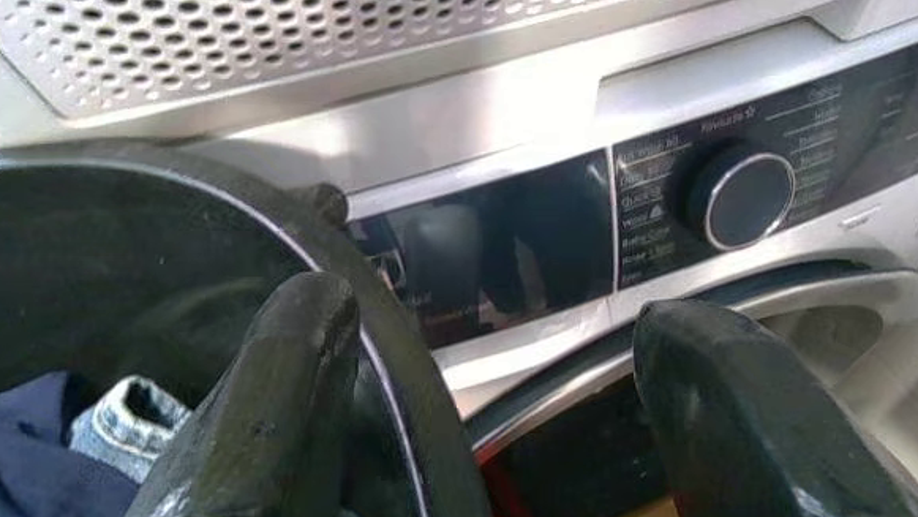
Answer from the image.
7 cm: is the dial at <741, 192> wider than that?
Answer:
No.
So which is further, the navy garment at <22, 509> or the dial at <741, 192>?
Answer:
The dial.
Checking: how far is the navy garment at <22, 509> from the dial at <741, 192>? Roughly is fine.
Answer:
0.31 m.
